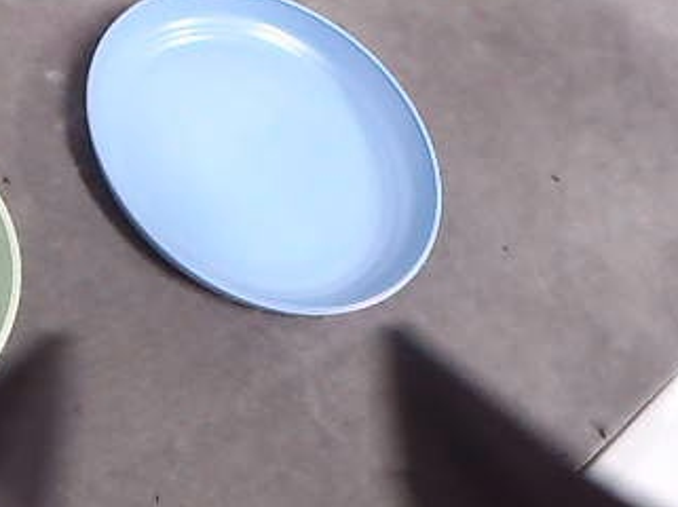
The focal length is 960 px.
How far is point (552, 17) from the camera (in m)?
0.705
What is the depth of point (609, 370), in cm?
52.8
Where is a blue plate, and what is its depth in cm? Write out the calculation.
Location: (262, 146)
Edge pixels: (125, 12), (399, 286)
Span in the image = sqrt((399 - 125)^2 + (286 - 12)^2) = 387 px
Physical span: about 19.8 cm
Distance = focal length * physical span / span in the image = 960 * 19.8 / 387 = 49.1 cm
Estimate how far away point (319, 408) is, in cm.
44.0
